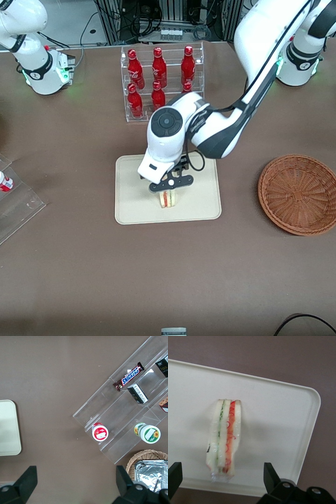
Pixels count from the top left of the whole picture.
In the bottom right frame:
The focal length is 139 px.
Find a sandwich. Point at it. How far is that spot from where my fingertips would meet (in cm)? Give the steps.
Where the fingertips would meet: at (224, 464), depth ≈ 16.3 cm
Sandwich: at (224, 439), depth ≈ 22.9 cm
Forward = object depth - fingertip depth = 22.9 - 16.3 = 6.6 cm
Right of the fingertips ≈ -0.4 cm
Down from the fingertips ≈ -2.0 cm
Total distance = sqrt(forward^2 + right^2 + down^2) = sqrt(6.6^2 + (-0.4)^2 + (-2.0)^2) = 6.9 cm
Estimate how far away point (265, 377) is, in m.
0.28
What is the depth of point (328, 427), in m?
0.31
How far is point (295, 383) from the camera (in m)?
0.29
